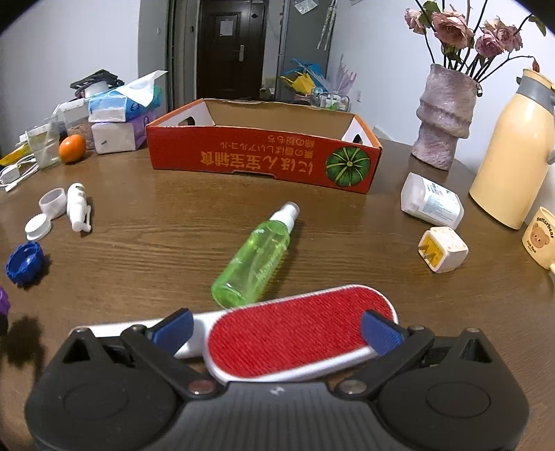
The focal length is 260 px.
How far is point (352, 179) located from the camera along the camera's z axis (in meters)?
0.331

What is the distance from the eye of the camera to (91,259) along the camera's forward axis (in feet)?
0.692

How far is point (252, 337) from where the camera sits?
14.5 centimetres

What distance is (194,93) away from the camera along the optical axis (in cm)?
384.3

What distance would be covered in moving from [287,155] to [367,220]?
0.131 m

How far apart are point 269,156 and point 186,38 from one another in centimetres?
428.7

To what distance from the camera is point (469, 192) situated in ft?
1.379

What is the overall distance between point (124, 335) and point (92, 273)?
0.571 feet

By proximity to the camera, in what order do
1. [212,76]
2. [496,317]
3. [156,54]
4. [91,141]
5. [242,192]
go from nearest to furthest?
[496,317] < [242,192] < [91,141] < [156,54] < [212,76]

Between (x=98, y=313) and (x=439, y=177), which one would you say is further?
(x=439, y=177)

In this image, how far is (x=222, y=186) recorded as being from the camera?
326 millimetres

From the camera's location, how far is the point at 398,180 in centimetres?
40.3

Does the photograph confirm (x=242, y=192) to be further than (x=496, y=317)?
Yes

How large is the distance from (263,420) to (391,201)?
1.167ft

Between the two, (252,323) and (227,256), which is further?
(227,256)

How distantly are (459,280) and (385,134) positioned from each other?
129.1 centimetres

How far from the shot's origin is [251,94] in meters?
4.040

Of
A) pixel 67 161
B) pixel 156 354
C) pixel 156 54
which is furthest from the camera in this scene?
pixel 156 54

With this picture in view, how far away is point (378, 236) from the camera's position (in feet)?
0.905

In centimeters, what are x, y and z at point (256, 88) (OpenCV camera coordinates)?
(-39.8, -289.6, 398.0)

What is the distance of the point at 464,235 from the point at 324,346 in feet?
0.990

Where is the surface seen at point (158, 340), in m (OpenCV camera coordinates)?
(-0.048, 0.036, 0.091)

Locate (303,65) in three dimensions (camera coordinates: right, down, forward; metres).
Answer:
(0.244, -1.833, 2.075)
